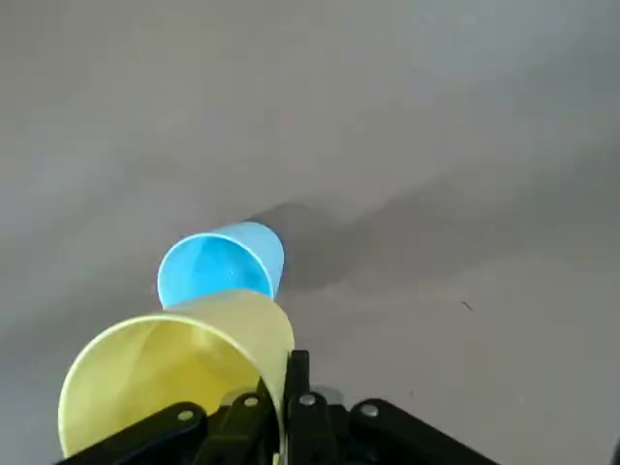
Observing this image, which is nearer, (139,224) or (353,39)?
(353,39)

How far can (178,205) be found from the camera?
316 mm

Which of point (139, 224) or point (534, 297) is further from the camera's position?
point (139, 224)

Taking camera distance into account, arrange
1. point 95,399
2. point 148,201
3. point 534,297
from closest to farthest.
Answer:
point 95,399 → point 534,297 → point 148,201

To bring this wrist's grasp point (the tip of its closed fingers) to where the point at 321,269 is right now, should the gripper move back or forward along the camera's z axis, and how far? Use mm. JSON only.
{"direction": "forward", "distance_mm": 156}

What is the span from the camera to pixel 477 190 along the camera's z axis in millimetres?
280

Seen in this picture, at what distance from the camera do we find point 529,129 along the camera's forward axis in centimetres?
26.5

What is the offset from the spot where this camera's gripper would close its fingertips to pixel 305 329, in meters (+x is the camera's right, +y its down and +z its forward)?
(0.004, 0.029, 0.171)

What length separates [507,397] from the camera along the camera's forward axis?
315mm

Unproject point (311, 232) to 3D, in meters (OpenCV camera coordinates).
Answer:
(0.000, -0.002, 0.305)

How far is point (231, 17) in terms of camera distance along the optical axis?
27.5 cm

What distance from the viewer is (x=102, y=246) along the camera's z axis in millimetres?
336

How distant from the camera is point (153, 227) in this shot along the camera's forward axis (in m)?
0.324

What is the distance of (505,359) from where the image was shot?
308mm

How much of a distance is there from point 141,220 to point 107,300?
0.295 feet

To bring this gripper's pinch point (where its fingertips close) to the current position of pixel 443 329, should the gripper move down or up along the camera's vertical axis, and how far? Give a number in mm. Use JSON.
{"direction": "down", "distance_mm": 24}

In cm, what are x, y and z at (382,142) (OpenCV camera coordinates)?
(5.3, -6.9, 28.2)

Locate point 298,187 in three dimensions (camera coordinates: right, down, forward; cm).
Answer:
(-1.0, -3.7, 29.8)

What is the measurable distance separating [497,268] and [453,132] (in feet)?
0.364

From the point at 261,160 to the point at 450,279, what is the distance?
17.8cm

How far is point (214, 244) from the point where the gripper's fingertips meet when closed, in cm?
15.8

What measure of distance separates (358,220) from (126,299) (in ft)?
0.741

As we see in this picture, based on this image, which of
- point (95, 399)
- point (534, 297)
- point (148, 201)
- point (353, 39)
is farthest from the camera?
point (148, 201)

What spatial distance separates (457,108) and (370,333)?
0.191m

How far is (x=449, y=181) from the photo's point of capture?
28.1 centimetres

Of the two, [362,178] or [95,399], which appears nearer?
[95,399]

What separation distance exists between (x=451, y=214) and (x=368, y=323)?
0.112 m
